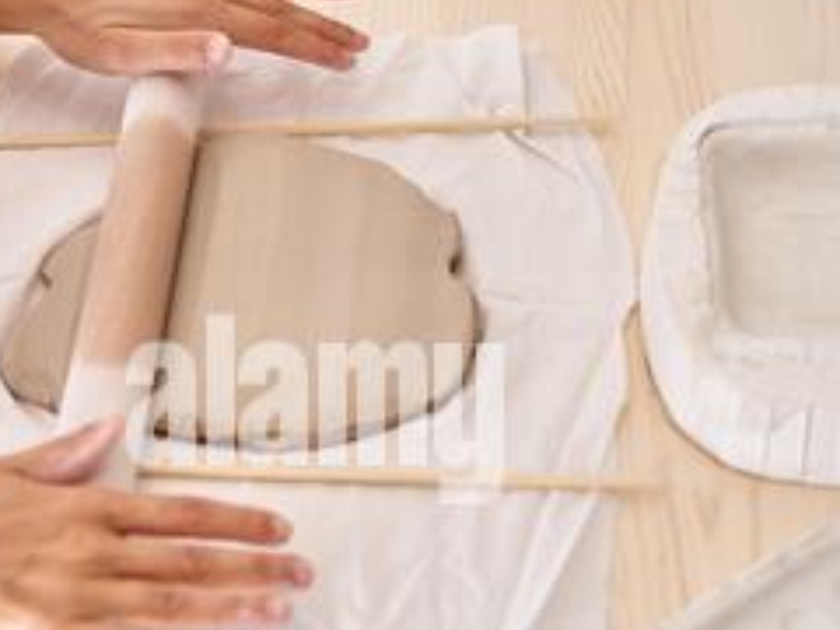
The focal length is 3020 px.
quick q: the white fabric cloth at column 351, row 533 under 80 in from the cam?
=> yes
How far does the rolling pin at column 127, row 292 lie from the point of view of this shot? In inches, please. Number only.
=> 53.1
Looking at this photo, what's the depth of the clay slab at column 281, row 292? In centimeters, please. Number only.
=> 136.6
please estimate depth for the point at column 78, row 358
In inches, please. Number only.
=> 52.5
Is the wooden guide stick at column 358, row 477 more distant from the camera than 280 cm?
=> no
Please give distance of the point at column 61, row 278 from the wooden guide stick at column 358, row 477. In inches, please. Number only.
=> 7.2
